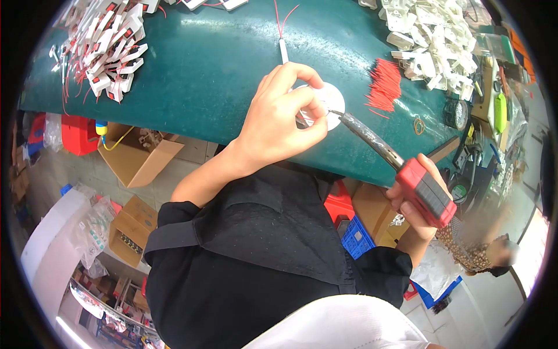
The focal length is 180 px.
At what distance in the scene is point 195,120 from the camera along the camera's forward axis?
25.8cm

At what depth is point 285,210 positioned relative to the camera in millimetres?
290

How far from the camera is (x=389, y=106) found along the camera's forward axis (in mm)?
278

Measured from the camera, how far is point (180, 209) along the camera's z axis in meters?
0.25

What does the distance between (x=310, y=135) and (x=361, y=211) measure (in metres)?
1.05

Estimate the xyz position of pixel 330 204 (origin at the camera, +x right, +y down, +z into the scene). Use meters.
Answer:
(0.236, 0.144, 0.843)

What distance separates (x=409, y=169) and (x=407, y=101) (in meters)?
0.25

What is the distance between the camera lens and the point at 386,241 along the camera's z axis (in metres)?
0.76

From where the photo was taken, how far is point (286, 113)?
158mm

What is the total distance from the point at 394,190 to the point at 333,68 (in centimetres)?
21.0

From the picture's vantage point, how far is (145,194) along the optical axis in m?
1.03

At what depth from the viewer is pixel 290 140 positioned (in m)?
0.18

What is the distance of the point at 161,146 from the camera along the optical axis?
1.968ft

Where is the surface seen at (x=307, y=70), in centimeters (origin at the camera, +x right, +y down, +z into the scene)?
(2.7, -11.2, 16.8)

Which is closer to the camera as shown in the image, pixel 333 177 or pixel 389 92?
pixel 389 92

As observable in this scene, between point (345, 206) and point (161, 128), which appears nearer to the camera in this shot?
point (161, 128)

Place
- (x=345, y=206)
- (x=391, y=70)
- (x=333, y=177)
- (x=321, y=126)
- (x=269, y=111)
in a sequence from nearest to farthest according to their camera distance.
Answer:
(x=269, y=111) → (x=321, y=126) → (x=391, y=70) → (x=333, y=177) → (x=345, y=206)

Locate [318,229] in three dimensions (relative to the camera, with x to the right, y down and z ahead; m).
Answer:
(0.059, 0.086, 0.274)

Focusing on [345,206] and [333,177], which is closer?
[333,177]

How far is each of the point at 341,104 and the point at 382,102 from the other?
13.2 cm

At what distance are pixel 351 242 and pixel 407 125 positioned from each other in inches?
37.77

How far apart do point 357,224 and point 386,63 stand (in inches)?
40.13

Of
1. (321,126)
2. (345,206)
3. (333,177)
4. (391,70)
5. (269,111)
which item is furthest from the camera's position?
(345,206)
